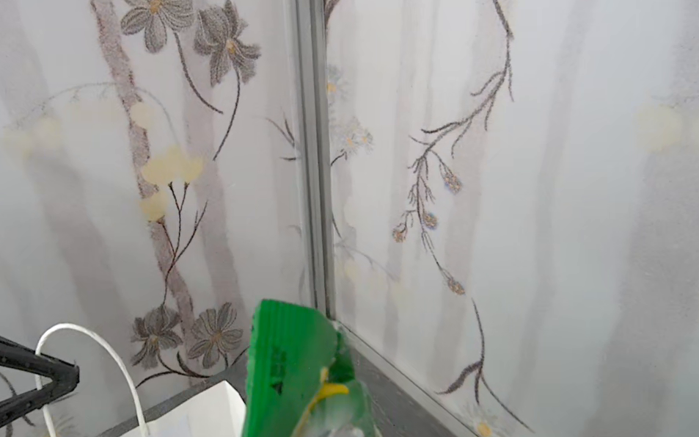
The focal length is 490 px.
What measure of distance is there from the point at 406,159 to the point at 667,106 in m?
0.271

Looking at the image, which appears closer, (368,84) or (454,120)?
(454,120)

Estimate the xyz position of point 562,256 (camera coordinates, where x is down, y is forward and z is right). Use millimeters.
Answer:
(37, 555, 199)

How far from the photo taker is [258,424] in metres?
0.093

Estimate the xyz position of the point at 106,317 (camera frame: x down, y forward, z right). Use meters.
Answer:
(0.133, 0.651, -0.345)

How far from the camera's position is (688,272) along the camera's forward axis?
479 mm

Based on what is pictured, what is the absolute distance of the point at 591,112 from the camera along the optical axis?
0.495 metres

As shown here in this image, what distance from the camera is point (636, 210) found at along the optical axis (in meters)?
0.494

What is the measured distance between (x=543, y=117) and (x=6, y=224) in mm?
588

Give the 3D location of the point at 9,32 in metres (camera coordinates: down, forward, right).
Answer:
(-0.189, 0.471, -0.360)

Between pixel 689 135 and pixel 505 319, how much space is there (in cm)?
25.5

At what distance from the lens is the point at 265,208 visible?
2.527 ft

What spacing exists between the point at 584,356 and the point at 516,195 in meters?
0.165

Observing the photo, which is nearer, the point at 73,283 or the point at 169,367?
the point at 73,283

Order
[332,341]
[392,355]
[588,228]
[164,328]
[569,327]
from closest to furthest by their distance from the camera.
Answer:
[332,341] < [588,228] < [569,327] < [164,328] < [392,355]

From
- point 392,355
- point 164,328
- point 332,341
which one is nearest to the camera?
point 332,341

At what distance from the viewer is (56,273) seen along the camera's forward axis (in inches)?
22.93

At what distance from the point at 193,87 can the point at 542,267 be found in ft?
1.473

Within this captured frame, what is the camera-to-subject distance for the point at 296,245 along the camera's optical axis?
836 millimetres

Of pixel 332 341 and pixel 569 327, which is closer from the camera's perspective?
pixel 332 341

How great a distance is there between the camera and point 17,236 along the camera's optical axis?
1.757 feet

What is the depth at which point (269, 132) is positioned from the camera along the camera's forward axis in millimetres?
730

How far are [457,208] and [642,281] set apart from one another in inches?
7.44
